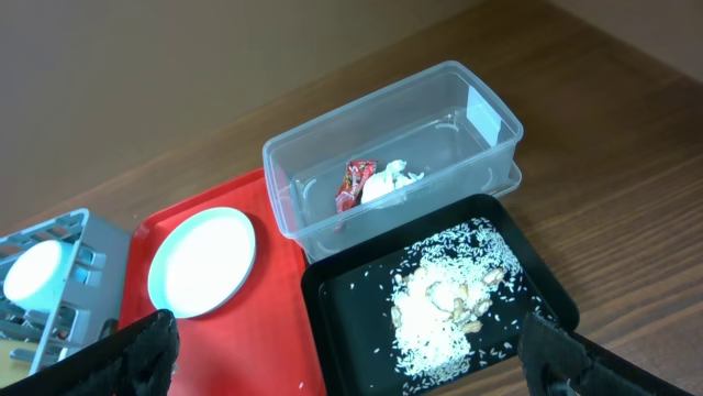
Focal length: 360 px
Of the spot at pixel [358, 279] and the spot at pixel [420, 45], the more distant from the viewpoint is the spot at pixel [420, 45].
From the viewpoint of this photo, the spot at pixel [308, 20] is 67 cm away.
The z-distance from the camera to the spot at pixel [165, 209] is 64 cm.
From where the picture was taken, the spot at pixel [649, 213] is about 41 cm away.
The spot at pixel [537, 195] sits 46 cm from the camera.
